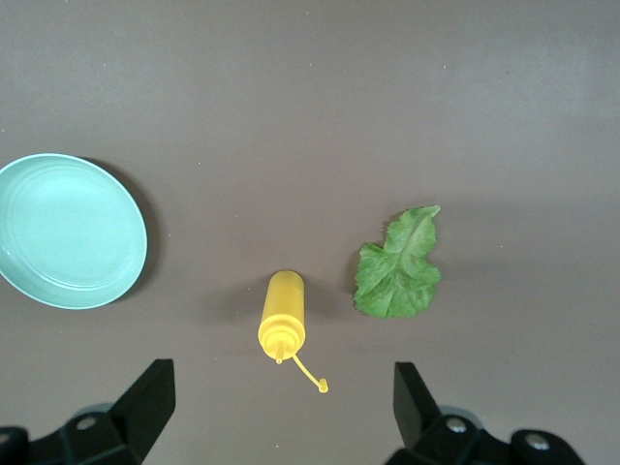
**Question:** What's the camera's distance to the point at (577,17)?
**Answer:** Looks like 43.3 centimetres.

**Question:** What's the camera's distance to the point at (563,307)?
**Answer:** Looks like 53.3 centimetres.

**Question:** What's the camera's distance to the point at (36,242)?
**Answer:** Looks like 47.7 centimetres.

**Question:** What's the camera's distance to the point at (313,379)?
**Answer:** Looks like 38.6 centimetres.

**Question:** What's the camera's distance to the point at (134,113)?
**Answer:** Looks like 44.6 centimetres.

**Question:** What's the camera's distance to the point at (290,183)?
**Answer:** Looks like 47.3 centimetres.

